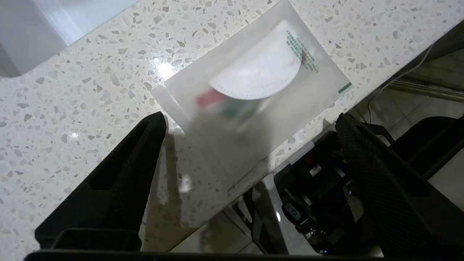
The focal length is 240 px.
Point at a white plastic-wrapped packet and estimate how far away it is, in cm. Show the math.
Position in the image: (250, 92)
Edges: (192, 139), (317, 41)
Size in pixels = sqrt((317 - 192)**2 + (139 - 41)**2) = 159 px
True size ~ 9.7 cm
Depth = focal length * true size / size in pixels = 240 * 9.7 / 159 = 14.6 cm
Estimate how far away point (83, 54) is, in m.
0.13
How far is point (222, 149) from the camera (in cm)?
13.7
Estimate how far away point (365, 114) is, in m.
1.01
